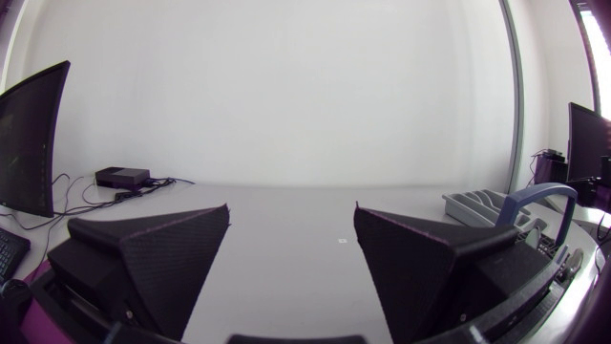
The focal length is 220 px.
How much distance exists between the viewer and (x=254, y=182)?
0.81 metres

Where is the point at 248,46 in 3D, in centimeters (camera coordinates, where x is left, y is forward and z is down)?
(17.8, 71.8, -40.6)

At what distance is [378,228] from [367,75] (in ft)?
2.65

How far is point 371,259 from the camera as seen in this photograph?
0.08 m

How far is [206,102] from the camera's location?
0.74 m

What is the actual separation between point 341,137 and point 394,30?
1.732 feet

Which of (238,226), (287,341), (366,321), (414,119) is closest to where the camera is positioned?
(287,341)

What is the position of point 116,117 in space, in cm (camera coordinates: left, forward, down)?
(80.5, 71.3, -17.3)

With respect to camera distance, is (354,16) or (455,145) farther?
(455,145)

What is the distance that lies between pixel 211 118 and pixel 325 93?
1.417 feet

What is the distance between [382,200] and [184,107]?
31.58 inches

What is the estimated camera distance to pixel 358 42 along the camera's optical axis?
74.2 centimetres

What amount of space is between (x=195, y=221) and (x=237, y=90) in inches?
29.29

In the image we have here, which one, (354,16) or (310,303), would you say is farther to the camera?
(354,16)

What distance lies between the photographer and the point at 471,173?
888 mm

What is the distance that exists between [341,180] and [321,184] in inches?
3.21

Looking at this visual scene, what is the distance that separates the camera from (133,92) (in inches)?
27.69

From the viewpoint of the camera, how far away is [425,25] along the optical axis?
738 millimetres

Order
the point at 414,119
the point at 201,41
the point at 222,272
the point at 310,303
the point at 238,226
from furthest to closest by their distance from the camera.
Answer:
1. the point at 414,119
2. the point at 201,41
3. the point at 238,226
4. the point at 222,272
5. the point at 310,303

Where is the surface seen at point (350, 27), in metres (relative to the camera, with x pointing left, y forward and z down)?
(-0.214, 0.728, -0.506)

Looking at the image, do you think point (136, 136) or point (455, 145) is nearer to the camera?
point (136, 136)

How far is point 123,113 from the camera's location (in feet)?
2.34

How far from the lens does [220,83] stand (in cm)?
73.5
